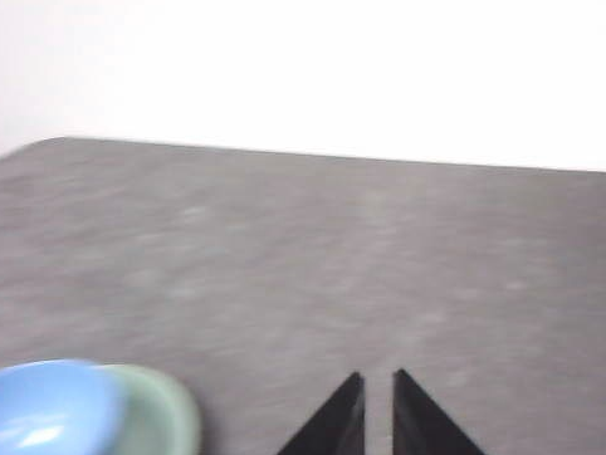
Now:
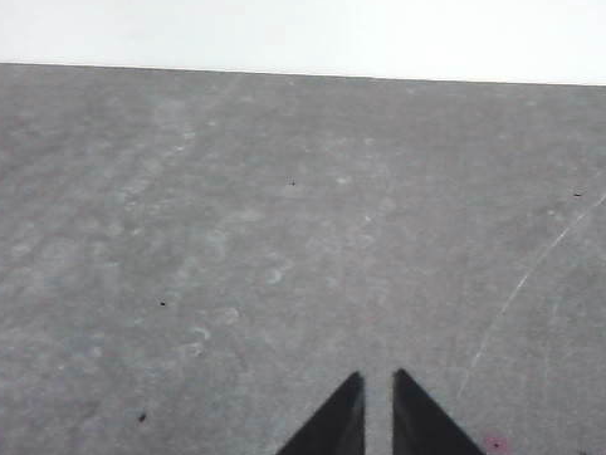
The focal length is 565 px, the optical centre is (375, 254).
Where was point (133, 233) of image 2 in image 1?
[352, 327]
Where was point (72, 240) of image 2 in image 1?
[309, 331]
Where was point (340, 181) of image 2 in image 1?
[513, 287]
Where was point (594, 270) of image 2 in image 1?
out of view
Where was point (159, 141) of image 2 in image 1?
[364, 237]
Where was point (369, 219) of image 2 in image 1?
[538, 330]
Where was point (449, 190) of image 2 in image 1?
out of view
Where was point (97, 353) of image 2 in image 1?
hidden
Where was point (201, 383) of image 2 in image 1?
out of view
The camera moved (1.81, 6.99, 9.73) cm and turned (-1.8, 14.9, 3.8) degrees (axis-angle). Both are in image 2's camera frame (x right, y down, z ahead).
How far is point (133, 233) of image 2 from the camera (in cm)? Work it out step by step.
Same point in image 1: (352, 327)
Lens distortion: small
Corrected for the turn = (352, 327) rotated by (1.8, -14.9, -3.8) degrees = (205, 318)
Parallax in y = 318 - 233 = 85 px
Pixels from centre = 318 - 254 = 64 px
Depth = (focal length * move down - pixels from centre * move ahead) / parallax = (565 * 6.99 - 64 * 9.73) / 85 = (3949.35 - 622.72) / 85 = 3326.63 / 85 = 39.1 cm
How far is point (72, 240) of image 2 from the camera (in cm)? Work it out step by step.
Same point in image 1: (309, 331)
Lens distortion: small
Corrected for the turn = (309, 331) rotated by (1.8, -14.9, -3.8) degrees = (158, 327)
Parallax in y = 327 - 240 = 87 px
Pixels from centre = 327 - 254 = 73 px
Depth = (focal length * move down - pixels from centre * move ahead) / parallax = (565 * 6.99 - 73 * 9.73) / 87 = (3949.35 - 710.29) / 87 = 3239.06 / 87 = 37.2 cm
